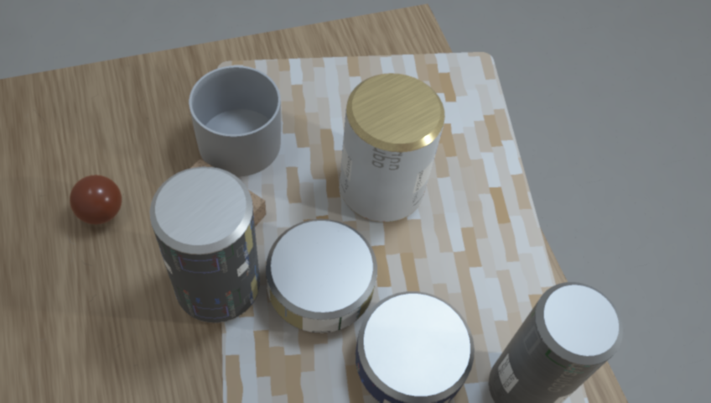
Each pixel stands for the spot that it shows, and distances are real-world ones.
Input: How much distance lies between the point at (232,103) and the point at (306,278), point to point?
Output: Approx. 0.196 meters
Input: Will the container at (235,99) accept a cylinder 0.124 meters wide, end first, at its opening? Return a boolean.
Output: False
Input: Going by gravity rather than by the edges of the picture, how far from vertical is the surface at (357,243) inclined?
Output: Approx. 90°
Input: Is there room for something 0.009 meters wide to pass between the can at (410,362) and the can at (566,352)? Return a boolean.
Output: True
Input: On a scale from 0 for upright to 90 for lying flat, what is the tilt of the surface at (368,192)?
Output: Approx. 0°
